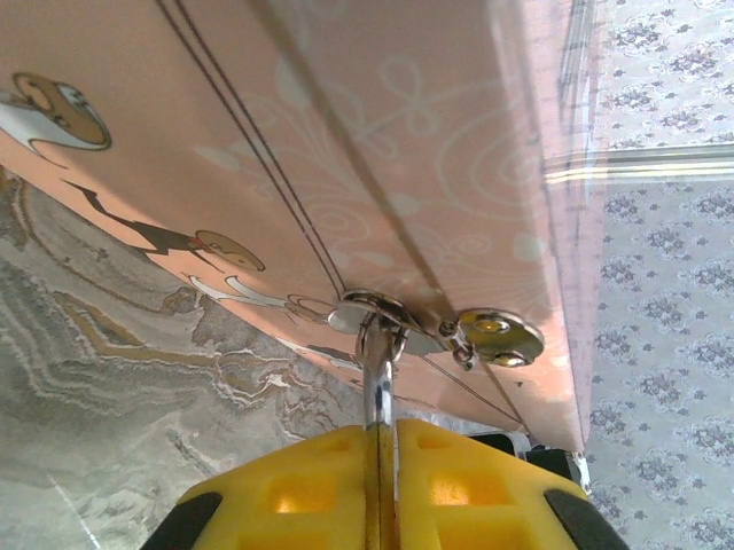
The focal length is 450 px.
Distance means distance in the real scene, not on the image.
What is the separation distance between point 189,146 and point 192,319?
62 millimetres

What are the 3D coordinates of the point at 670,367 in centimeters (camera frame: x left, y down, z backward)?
(-43.2, 13.3, -64.6)

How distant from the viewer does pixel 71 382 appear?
0.287ft

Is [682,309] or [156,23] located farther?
[682,309]

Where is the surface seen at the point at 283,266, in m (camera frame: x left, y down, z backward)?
(0.017, -0.002, -0.088)

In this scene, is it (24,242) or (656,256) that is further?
(656,256)

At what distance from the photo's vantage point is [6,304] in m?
0.077

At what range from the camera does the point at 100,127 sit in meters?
0.061

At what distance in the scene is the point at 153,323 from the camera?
0.336 ft

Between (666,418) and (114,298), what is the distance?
2.416 feet

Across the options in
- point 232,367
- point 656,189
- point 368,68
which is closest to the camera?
point 368,68

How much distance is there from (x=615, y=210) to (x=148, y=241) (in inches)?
31.89

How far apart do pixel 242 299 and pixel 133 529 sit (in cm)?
5.8

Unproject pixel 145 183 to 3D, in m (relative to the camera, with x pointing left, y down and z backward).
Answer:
(0.037, -0.015, -0.073)

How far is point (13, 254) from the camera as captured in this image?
0.254ft

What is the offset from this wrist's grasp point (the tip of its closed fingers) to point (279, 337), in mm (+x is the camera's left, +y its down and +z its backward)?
(30, -16, -43)

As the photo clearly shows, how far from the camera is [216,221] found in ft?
0.257

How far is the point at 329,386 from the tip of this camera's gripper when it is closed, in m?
0.079

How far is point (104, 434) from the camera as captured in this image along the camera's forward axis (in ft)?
0.308

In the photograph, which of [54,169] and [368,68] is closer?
[368,68]

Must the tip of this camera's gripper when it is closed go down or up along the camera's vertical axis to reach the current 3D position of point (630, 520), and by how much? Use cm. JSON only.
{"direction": "down", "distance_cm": 29.9}

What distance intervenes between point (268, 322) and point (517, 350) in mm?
67

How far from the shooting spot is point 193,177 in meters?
0.067

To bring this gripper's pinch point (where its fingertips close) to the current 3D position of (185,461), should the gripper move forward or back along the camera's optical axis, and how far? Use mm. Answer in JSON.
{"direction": "forward", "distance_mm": 20}

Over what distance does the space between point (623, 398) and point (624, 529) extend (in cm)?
17.5

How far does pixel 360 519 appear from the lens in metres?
0.058

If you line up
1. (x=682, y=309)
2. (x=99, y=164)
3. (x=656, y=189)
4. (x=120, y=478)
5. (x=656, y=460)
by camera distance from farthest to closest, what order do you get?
1. (x=656, y=189)
2. (x=682, y=309)
3. (x=656, y=460)
4. (x=120, y=478)
5. (x=99, y=164)
